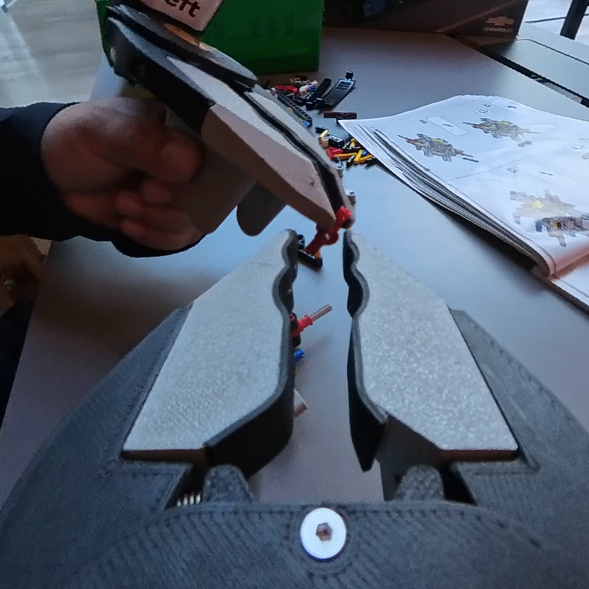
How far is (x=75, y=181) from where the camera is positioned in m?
0.22

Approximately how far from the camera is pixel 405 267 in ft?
0.89

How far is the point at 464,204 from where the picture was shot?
11.62 inches

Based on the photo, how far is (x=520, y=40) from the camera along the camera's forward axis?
1.935ft

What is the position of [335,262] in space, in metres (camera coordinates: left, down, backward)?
(-0.032, -0.025, -0.279)

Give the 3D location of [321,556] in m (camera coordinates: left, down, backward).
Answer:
(-0.004, 0.035, -0.054)

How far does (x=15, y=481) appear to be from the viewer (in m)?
0.20

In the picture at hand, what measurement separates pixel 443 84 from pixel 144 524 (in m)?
0.58

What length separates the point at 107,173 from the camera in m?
0.20

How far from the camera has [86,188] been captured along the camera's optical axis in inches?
8.63

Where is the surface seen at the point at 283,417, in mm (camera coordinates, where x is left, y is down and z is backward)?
(2, 24, -78)

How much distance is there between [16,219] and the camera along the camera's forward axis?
262 mm

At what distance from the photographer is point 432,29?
63.3 cm
